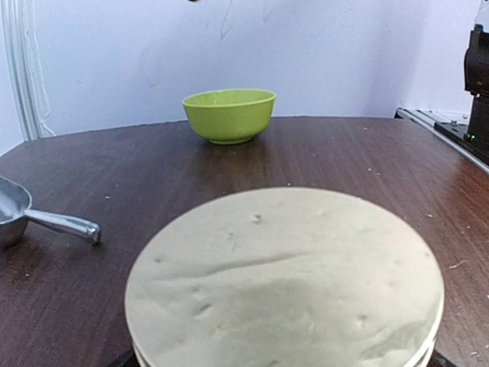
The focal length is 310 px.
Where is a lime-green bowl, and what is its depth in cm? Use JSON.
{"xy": [230, 116], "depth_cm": 32.6}
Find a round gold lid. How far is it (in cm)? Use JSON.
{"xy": [279, 303], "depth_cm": 6.7}
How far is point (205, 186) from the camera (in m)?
0.26
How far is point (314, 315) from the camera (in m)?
0.06
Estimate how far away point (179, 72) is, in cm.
47.8
